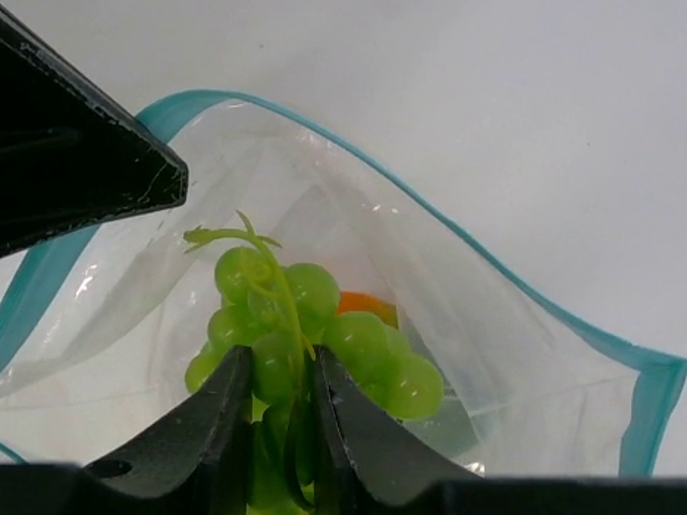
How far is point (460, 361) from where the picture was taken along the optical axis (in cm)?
34.5

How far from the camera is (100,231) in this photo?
0.345 metres

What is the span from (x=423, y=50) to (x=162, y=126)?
0.177 metres

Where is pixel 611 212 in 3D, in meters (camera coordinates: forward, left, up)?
(0.369, -0.165, 0.028)

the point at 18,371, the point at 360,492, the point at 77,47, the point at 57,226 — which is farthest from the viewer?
the point at 77,47

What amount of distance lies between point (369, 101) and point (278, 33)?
7.7 centimetres

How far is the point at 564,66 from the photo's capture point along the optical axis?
15.34 inches

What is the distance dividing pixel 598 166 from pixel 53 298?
0.350 metres

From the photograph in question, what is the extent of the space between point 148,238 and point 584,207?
0.269 metres

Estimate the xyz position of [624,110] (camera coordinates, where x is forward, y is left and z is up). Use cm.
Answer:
(38.5, -17.9, 9.4)

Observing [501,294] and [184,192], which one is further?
[501,294]

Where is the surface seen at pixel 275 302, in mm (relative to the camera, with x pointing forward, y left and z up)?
(147, 18, -12)

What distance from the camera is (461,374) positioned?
1.127ft

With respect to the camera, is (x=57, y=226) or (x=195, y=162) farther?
(x=195, y=162)

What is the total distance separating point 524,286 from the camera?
1.160 ft

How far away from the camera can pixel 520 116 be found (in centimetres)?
38.0

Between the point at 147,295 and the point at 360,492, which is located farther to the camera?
the point at 147,295

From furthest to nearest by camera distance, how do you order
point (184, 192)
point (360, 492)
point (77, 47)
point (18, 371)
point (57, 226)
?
point (77, 47) > point (18, 371) > point (184, 192) > point (57, 226) > point (360, 492)

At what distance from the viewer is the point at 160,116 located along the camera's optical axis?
360mm

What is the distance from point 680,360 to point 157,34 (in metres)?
0.384

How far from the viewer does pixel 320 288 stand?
152 millimetres

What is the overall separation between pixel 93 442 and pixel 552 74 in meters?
0.370

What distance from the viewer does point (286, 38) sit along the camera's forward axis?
1.253ft
